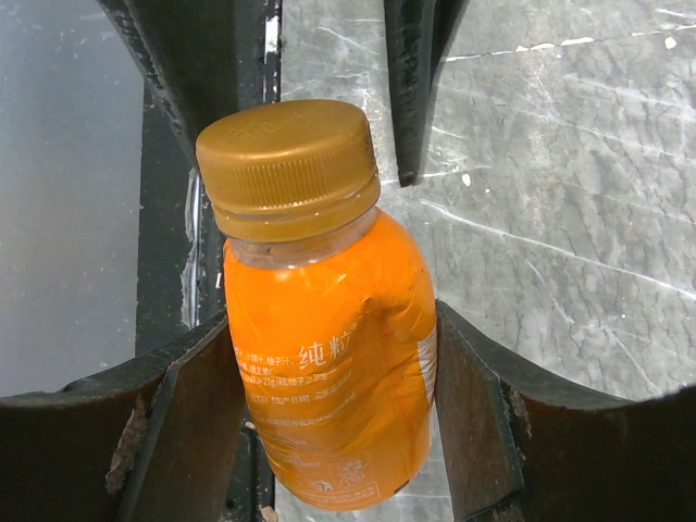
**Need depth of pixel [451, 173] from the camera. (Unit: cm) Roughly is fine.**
28 cm.

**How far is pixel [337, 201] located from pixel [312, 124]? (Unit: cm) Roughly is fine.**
2 cm.

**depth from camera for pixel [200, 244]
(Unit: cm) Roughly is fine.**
32 cm.

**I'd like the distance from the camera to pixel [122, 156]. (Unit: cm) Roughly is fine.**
35 cm.

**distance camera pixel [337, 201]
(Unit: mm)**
88 mm.

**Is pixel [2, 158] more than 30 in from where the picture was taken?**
No.

